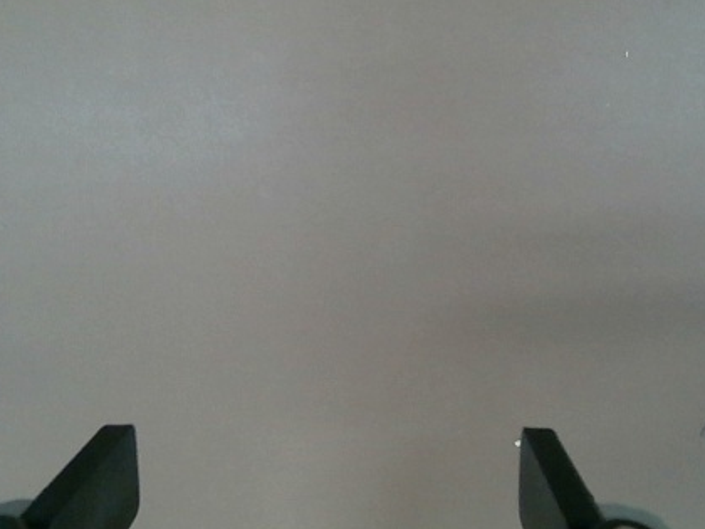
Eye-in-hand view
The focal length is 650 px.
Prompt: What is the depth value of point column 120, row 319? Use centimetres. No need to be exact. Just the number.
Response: 65

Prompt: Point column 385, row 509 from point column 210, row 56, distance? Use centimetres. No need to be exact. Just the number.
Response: 48

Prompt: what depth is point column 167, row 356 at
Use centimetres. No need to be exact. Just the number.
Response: 66

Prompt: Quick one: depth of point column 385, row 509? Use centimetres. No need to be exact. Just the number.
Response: 67

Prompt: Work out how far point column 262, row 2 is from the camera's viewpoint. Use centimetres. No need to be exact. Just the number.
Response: 60

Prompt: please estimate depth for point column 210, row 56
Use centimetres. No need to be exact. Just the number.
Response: 61

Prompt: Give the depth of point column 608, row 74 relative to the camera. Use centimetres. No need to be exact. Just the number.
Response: 60

